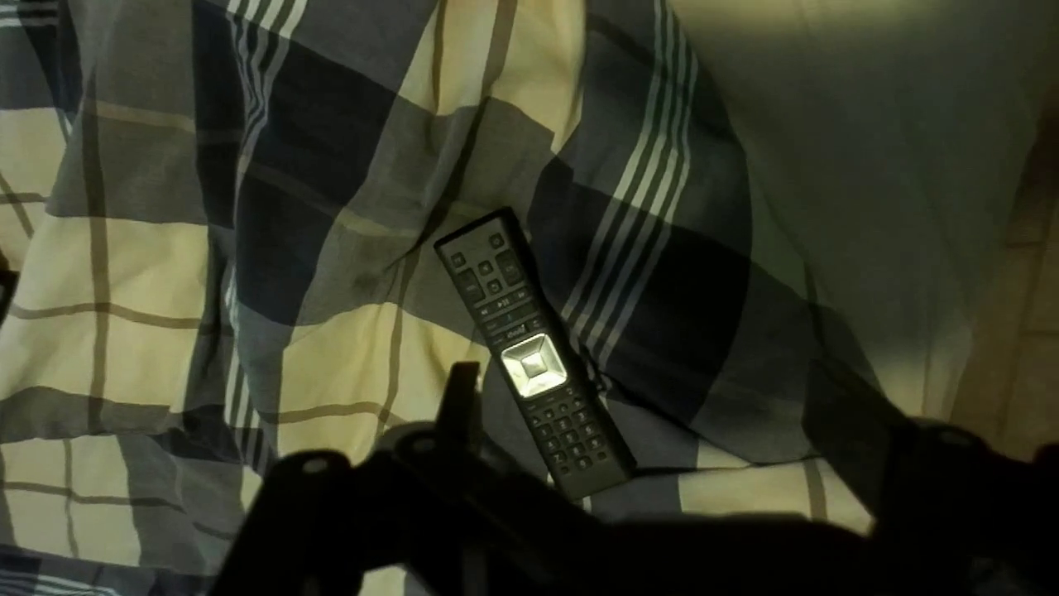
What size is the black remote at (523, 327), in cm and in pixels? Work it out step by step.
Physical size ~ 18.4 cm
Edges: (470, 224), (606, 487)
Size in pixels = sqrt((606 - 470)**2 + (487 - 224)**2) = 296 px
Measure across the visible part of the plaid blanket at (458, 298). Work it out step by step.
Physical size ~ 54.3 cm
Edges: (14, 298), (826, 298)
Size in pixels = 826 - 14 = 812 px
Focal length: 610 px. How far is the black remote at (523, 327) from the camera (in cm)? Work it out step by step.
Depth = focal length * physical size / size in pixels = 610 * 18.4 / 296 = 37.9 cm
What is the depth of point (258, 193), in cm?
33.6
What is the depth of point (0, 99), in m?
0.486
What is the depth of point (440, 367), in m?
0.386
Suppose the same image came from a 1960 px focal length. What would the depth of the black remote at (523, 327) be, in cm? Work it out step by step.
Depth = focal length * physical size / size in pixels = 1960 * 18.4 / 296 = 121.8 cm
